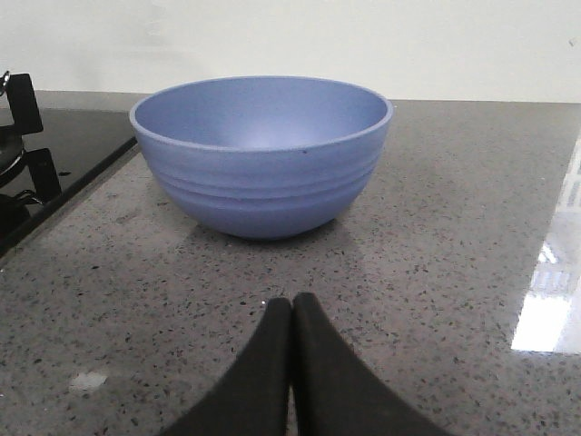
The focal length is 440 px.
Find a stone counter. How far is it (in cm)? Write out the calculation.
Position in the image: (455, 272)
Endpoints: (8, 269), (532, 269)
Span in pixels = 532 - 8 = 524 px
Physical span ≈ 28.2 cm
Depth = focal length * physical span / span in pixels = 440 * 28.2 / 524 = 23.7 cm
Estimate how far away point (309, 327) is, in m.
0.094
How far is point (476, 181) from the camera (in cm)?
34.1
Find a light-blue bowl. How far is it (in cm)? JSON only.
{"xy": [261, 154], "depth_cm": 19.6}
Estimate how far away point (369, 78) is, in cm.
55.5
